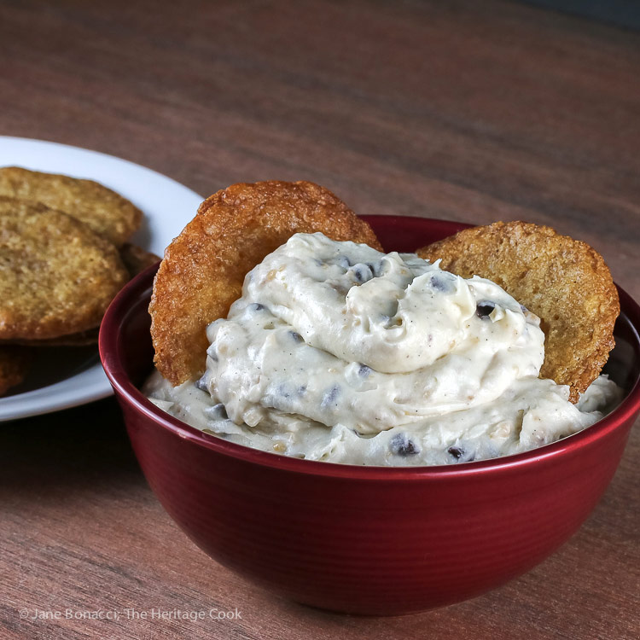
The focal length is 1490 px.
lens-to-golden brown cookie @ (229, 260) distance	40.3 centimetres
